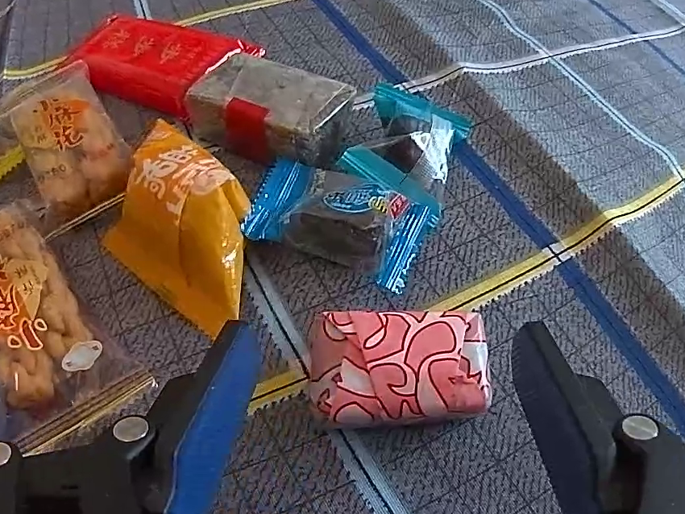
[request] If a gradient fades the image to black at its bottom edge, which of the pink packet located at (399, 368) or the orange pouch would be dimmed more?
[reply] the pink packet
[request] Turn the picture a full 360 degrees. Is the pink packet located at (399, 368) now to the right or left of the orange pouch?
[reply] right
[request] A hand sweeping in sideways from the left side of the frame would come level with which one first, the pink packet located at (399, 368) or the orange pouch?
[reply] the orange pouch
